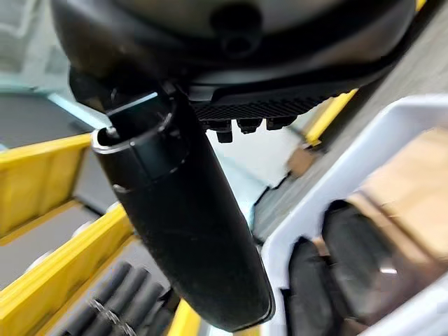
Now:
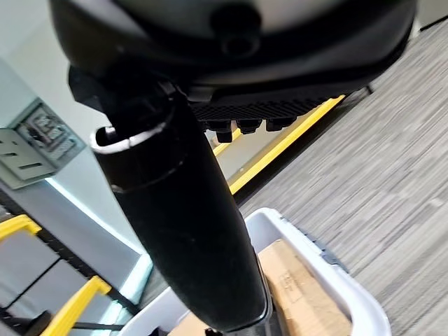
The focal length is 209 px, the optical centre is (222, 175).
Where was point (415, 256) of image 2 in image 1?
out of view
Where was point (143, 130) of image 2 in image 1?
on the gripper
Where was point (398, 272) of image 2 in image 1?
out of view
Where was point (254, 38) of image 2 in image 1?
on the gripper
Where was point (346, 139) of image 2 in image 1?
out of view
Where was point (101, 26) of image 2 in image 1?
on the gripper
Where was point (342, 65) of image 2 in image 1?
on the gripper
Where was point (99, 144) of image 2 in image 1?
on the gripper
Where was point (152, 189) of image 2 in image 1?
on the gripper
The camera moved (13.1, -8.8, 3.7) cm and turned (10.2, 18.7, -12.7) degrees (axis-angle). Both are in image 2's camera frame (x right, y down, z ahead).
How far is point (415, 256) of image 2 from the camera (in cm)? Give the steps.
In image 1: out of view, so can't triangulate
Depth by eye ≈ 62.9 cm
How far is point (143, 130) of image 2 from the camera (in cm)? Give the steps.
In image 1: it moves with the camera, so can't triangulate
Depth by eye ≈ 5.4 cm
